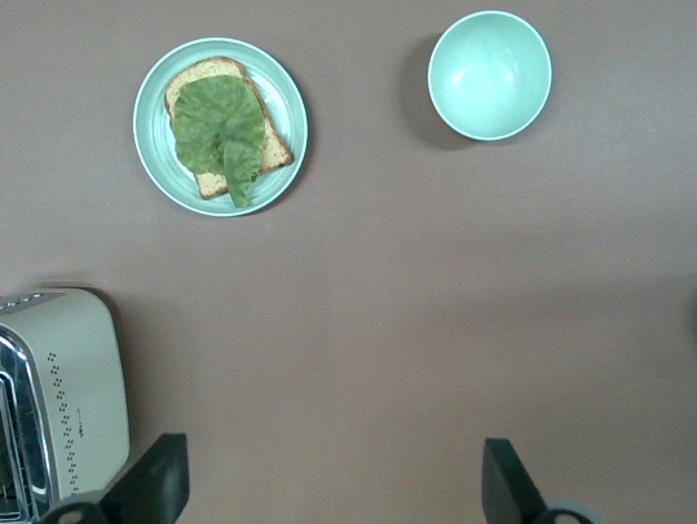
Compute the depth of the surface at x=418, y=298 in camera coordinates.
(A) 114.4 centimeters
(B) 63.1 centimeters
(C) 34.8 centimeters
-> B
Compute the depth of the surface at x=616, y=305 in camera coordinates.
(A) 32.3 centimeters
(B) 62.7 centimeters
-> B
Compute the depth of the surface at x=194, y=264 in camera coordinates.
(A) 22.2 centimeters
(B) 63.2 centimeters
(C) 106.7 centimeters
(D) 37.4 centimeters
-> B
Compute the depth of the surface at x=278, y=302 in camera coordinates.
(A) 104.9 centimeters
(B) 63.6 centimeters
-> B
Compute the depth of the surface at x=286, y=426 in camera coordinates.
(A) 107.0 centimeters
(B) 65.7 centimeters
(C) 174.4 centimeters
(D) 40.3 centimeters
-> B
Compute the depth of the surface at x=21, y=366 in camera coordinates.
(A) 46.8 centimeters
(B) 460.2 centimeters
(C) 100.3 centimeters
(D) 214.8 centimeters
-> A
